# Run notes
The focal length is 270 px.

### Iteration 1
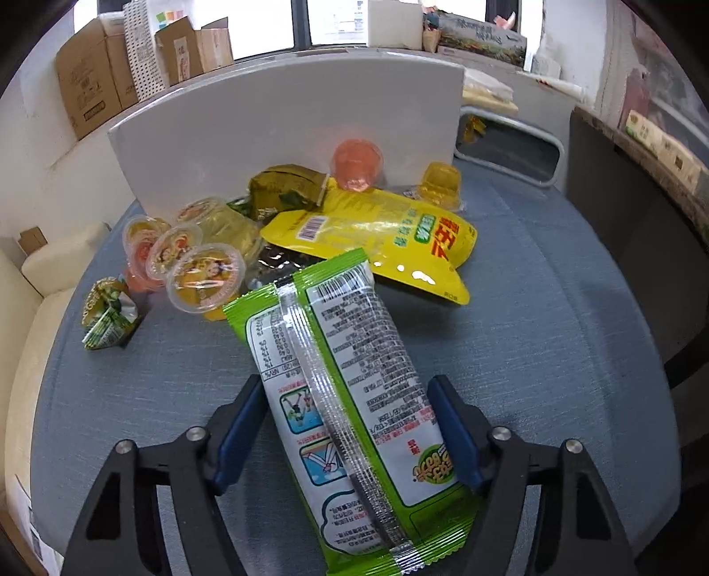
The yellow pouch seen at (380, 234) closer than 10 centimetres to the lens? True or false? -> false
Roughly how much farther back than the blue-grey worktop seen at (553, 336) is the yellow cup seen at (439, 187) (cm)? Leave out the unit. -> 6.5
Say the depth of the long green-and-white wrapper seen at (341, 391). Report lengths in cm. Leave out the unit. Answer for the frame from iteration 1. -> 10.2

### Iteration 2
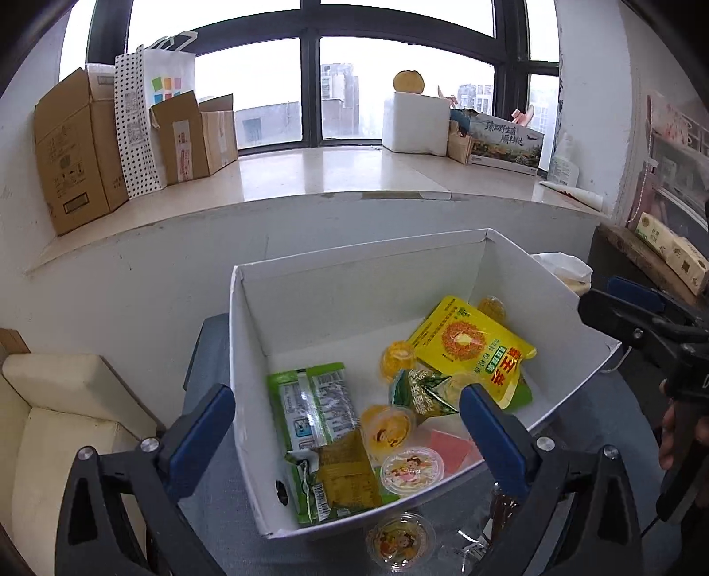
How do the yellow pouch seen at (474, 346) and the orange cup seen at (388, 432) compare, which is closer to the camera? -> orange cup
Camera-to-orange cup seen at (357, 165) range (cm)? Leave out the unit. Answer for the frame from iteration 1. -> 18.0
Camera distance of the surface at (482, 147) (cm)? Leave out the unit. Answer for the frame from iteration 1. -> 24.4
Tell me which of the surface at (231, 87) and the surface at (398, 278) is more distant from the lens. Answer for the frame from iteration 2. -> surface at (231, 87)
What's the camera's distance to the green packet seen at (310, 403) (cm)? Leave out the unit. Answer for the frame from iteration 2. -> 23.0
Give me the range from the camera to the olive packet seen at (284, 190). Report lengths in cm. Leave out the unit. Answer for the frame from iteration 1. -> 15.6
